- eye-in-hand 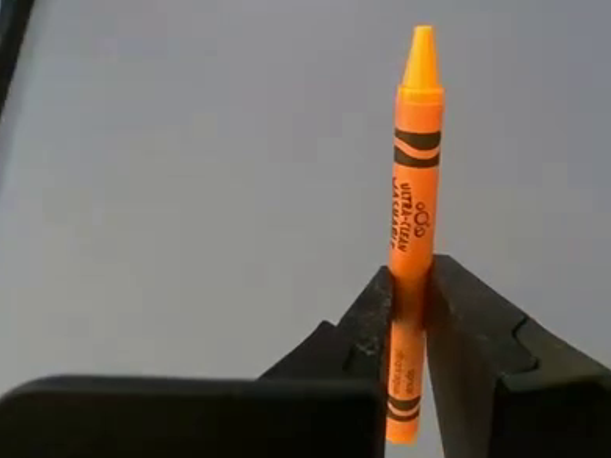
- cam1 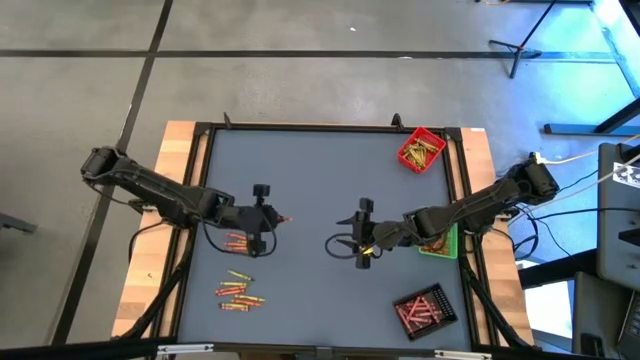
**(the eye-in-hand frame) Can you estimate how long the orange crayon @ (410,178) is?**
~87 mm

